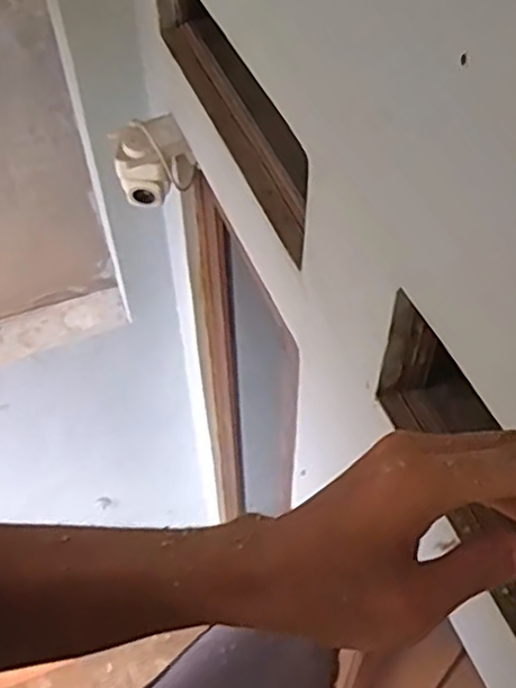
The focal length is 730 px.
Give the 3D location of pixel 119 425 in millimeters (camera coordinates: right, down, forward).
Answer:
(-317, 184, 1765)

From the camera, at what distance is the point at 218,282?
52.49 inches

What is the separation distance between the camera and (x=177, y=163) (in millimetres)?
1078

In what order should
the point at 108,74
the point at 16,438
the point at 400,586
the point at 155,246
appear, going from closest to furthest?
the point at 400,586
the point at 108,74
the point at 155,246
the point at 16,438

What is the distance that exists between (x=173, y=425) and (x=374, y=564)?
1.53 m

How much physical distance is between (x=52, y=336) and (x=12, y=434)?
249mm

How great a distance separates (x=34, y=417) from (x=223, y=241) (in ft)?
2.32

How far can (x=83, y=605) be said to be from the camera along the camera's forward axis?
373 millimetres

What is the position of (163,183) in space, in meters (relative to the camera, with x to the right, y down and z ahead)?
(-0.139, -0.238, 1.076)

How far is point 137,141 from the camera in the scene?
1.04 m

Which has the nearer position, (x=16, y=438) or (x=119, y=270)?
(x=119, y=270)

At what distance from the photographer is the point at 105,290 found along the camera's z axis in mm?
1678

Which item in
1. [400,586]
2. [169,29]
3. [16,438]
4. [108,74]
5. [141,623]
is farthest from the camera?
[16,438]

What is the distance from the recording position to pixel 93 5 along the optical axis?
1134mm

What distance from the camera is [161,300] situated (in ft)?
5.28

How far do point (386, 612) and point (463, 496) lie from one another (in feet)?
0.17

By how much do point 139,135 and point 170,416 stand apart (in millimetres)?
870

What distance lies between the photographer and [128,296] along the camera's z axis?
5.258ft

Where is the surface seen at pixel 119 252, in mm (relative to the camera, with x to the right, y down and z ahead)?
(-282, -192, 1523)

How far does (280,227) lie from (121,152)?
38.7cm

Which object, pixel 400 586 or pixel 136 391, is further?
pixel 136 391

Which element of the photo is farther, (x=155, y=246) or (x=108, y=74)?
(x=155, y=246)

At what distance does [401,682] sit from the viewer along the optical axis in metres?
1.51
